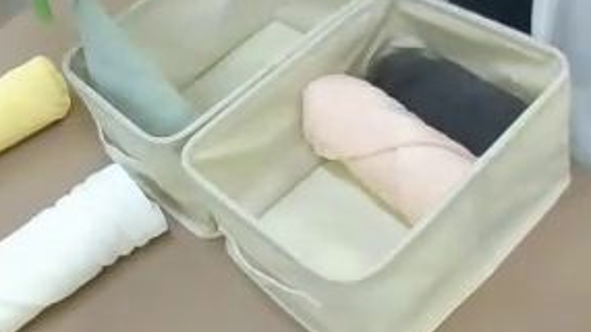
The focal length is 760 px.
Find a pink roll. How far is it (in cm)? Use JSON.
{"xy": [411, 164], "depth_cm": 64.0}
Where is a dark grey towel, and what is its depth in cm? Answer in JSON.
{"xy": [457, 102], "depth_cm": 67.6}
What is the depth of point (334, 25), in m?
0.69
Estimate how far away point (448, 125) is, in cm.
67.3
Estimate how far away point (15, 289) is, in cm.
68.5
